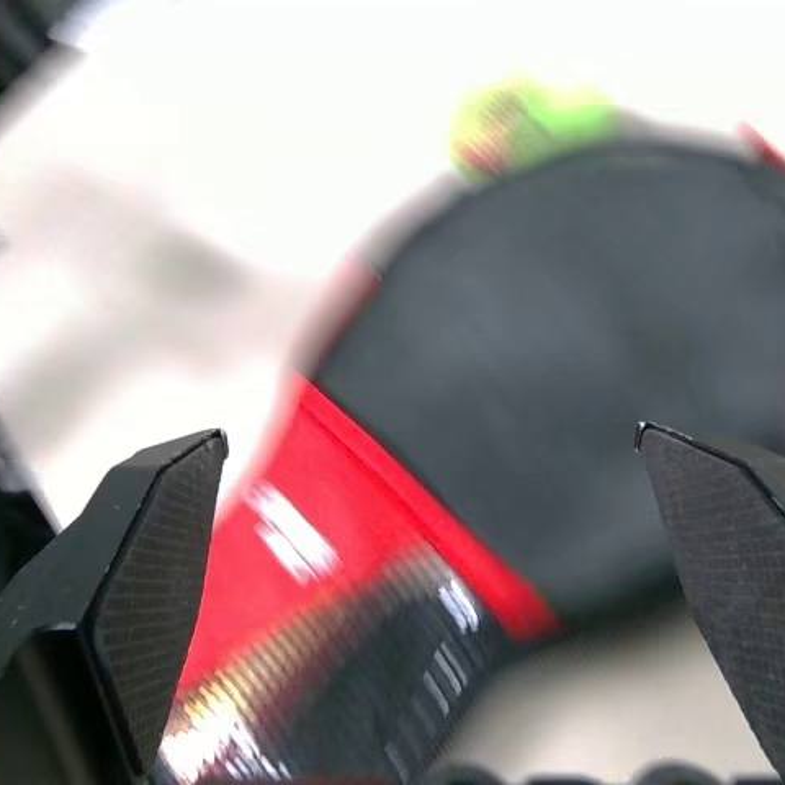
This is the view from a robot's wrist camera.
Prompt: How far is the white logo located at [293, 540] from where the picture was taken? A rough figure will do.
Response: Roughly 21 centimeters.

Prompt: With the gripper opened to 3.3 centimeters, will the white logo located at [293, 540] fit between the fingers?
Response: Yes.

